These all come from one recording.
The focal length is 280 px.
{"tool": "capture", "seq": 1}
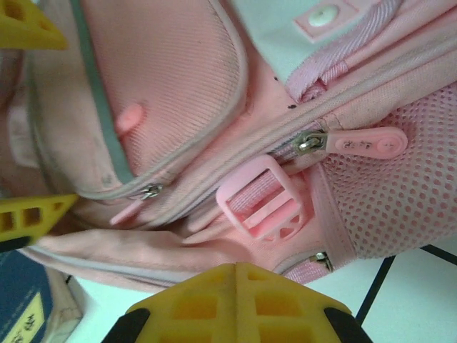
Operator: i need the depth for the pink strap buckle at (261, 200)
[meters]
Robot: 0.124
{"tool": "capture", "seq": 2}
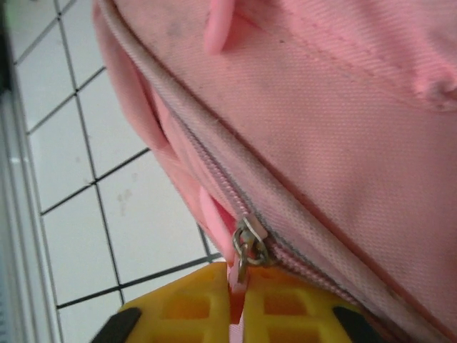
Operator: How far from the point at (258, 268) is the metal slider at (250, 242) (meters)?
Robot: 0.014
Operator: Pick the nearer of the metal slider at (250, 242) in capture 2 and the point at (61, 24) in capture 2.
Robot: metal slider at (250, 242) in capture 2
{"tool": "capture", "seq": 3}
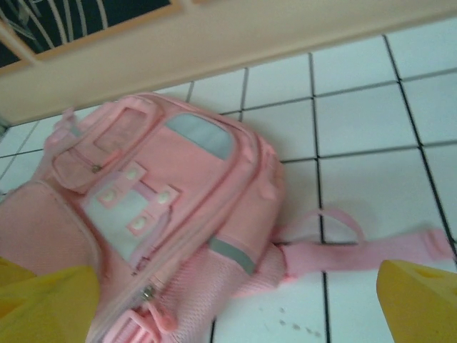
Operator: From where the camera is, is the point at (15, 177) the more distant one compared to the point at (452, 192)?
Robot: Yes.
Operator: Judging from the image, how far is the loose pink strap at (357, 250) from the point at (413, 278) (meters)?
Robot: 0.187
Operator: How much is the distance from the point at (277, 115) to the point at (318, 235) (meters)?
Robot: 0.175
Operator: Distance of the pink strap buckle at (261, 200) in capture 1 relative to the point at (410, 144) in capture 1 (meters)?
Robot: 0.063
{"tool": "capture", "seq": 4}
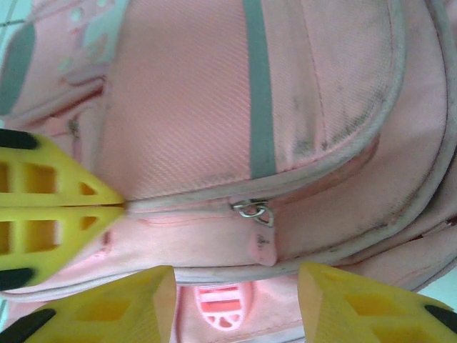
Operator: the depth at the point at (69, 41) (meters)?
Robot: 0.244
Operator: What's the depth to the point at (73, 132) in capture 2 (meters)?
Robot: 0.288
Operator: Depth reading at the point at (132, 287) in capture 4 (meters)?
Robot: 0.075
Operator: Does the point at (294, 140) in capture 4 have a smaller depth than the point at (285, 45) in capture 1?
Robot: Yes.
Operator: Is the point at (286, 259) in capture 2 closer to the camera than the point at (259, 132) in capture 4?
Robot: Yes.
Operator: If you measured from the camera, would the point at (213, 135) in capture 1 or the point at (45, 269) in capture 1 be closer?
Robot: point at (213, 135) in capture 1
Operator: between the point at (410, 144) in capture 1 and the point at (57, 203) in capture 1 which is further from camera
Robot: point at (57, 203) in capture 1
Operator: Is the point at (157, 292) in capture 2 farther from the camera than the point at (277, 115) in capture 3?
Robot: No.
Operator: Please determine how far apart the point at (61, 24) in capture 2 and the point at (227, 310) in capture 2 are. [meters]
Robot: 0.365
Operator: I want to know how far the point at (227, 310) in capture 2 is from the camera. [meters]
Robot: 0.065
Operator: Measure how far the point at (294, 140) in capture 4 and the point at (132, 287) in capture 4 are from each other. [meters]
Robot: 0.071
